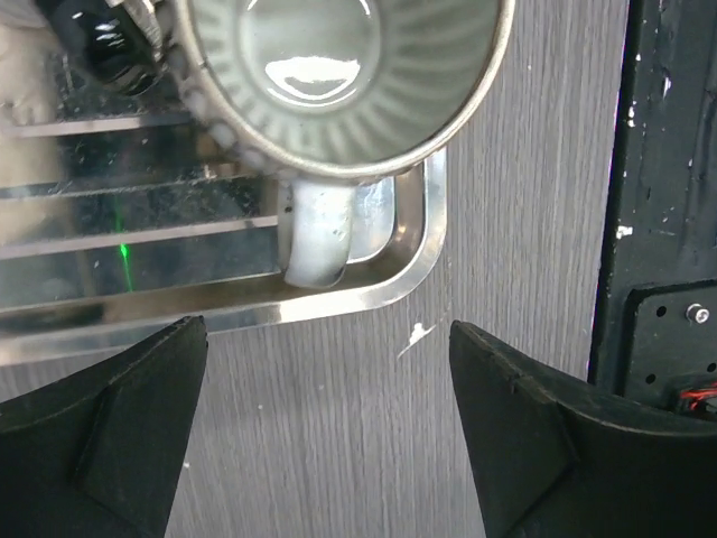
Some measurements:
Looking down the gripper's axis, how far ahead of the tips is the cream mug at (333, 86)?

It's 97 mm.

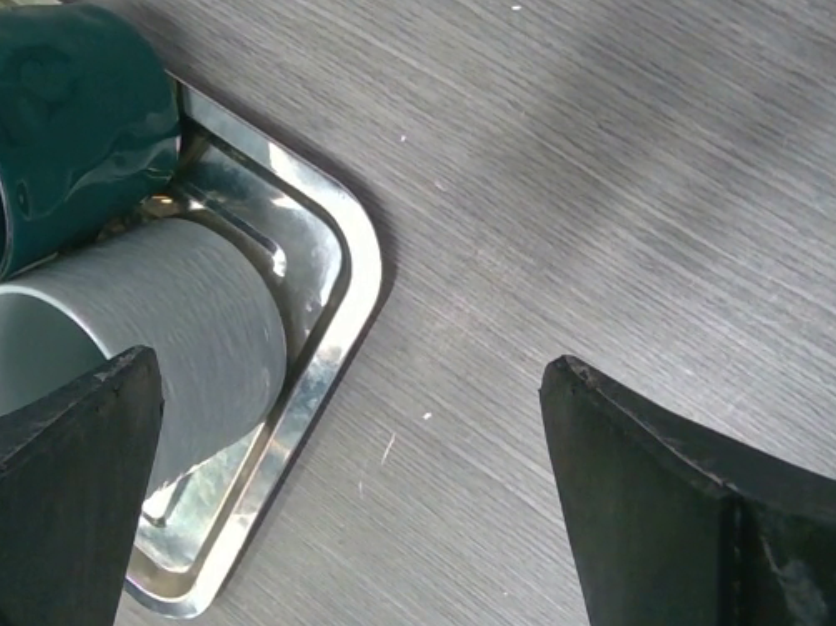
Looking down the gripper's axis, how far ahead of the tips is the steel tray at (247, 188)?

It's 132 mm.

